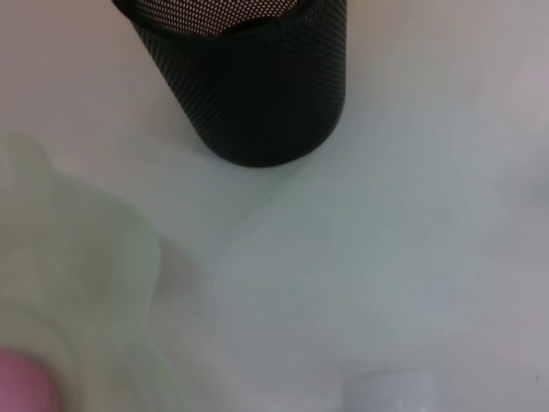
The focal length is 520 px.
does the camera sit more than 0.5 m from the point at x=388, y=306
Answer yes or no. no
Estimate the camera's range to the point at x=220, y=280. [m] 0.239 m
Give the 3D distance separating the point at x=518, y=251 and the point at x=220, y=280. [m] 0.131 m
